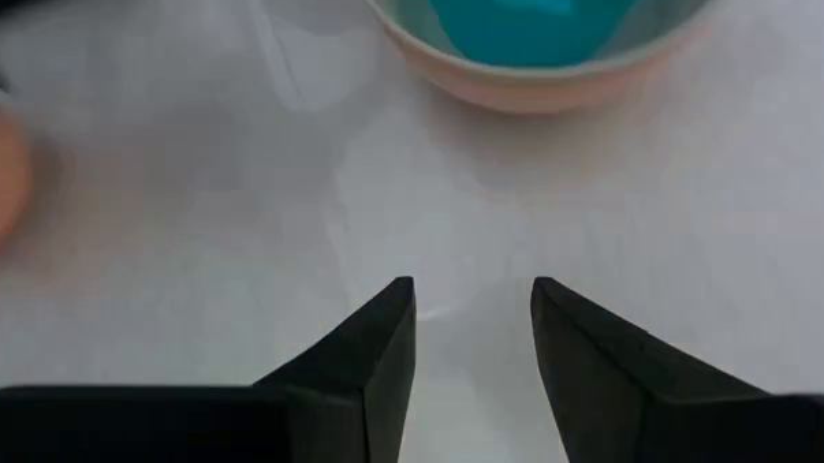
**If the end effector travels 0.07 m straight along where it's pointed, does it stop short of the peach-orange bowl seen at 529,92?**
Yes.

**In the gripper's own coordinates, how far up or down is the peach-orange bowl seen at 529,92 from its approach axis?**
Up 40 mm.

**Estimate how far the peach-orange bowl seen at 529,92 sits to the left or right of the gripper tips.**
Right 30 mm.

